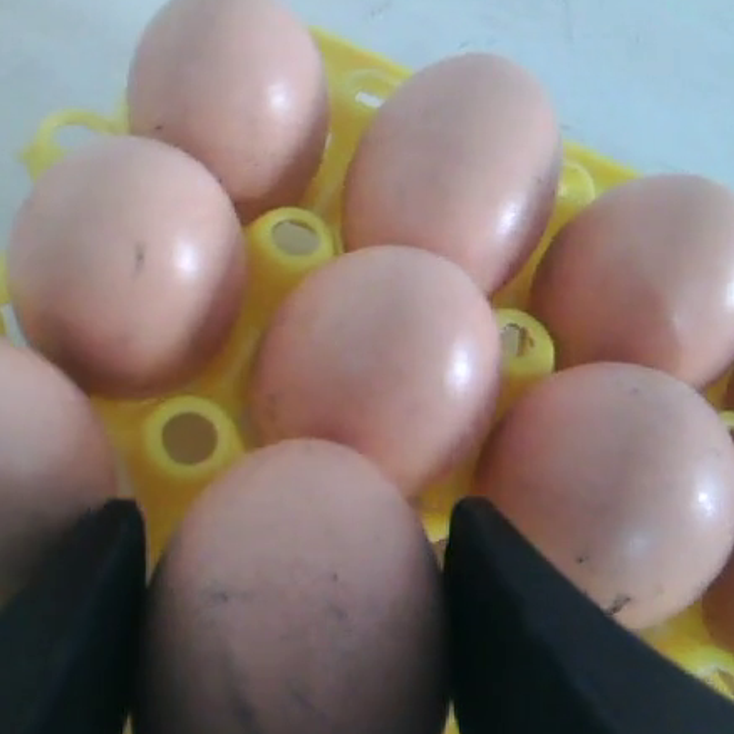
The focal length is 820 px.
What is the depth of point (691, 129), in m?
0.28
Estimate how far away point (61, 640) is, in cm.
8.2
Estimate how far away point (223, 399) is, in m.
0.14
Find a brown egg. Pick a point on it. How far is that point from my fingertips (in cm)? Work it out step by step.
Where the fingertips would meet: pixel (298, 557), depth ≈ 12.0 cm
Brown egg: pixel (295, 634), depth ≈ 9.0 cm
Ahead = object depth - fingertip depth = 9.0 - 12.0 = -3.0 cm
Right of the fingertips ≈ 0.0 cm
Down from the fingertips ≈ 0.0 cm
Total distance = sqrt(ahead^2 + right^2 + down^2) = sqrt((-3.0)^2 + 0.0^2 + 0.0^2) = 3.0 cm
